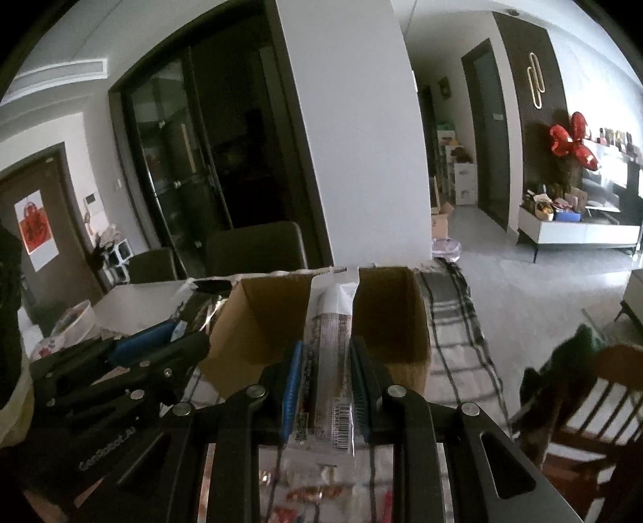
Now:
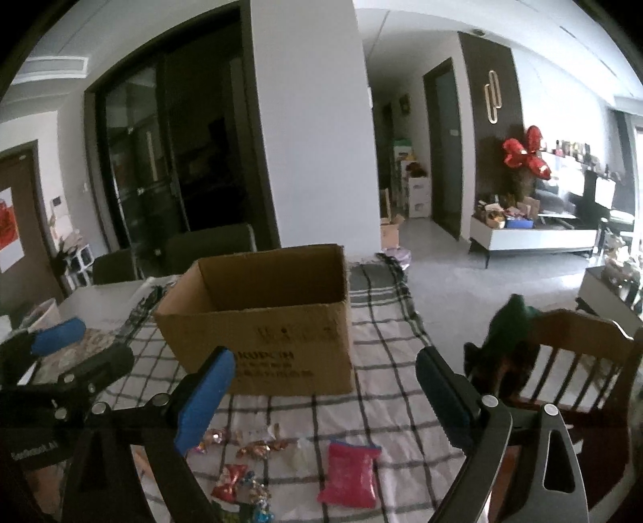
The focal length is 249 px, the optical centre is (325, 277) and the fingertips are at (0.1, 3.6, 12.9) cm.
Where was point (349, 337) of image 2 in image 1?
[424, 389]
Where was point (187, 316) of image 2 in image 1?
[236, 347]
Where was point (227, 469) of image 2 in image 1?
[276, 514]
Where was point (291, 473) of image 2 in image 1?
[343, 520]
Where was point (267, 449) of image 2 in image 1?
[319, 497]
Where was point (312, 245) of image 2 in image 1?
[378, 267]
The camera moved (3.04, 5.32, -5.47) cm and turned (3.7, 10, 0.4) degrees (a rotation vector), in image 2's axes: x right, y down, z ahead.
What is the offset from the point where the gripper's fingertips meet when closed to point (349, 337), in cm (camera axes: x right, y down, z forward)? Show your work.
In image 1: (424, 389)
Lens distortion: too large to triangulate
Depth ≈ 25.4 cm
Right of the camera ≈ 2.5 cm
Down from the camera ≈ 6.3 cm
Offset = (right, down, depth) - fingertips = (2.5, 6.3, 25.4) - (0.1, 3.6, 12.9) = (2.4, 2.7, 12.5) cm
Is that point where the fingertips would close? no
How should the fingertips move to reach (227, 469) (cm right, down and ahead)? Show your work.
In image 1: (276, 514)
Lens distortion: too large to triangulate
Depth ≈ 19.5 cm
Right of the camera ≈ -10.7 cm
Down from the camera ≈ 21.0 cm
Offset = (right, down, depth) - fingertips = (-10.7, 21.0, 19.5) - (0.1, 3.6, 12.9) = (-10.8, 17.4, 6.6) cm
Is that point where the fingertips would close? no
